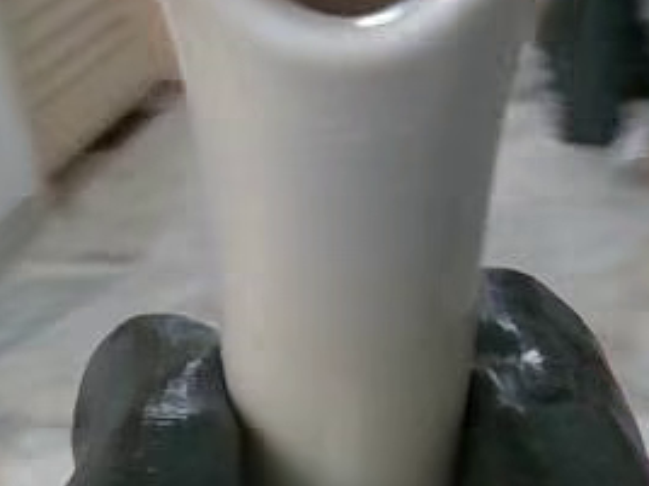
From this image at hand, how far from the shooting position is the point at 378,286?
0.07 metres

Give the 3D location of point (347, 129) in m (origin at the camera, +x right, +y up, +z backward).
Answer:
(0.001, 0.007, -0.063)

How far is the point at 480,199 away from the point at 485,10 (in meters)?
0.01

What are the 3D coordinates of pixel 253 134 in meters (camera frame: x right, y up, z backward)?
(-0.005, 0.007, -0.065)

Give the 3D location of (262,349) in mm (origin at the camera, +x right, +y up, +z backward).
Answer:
(-5, -8, -74)

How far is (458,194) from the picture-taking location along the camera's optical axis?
0.07 metres

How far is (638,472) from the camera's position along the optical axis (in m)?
0.07

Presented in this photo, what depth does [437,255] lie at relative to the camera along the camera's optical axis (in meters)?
0.07

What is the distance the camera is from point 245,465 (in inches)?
3.24

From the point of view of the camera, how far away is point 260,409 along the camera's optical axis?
0.08m

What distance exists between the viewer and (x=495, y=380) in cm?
7.9

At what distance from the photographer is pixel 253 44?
0.201 feet

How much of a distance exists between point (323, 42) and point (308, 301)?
0.061 feet

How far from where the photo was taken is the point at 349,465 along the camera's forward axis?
7.8 centimetres
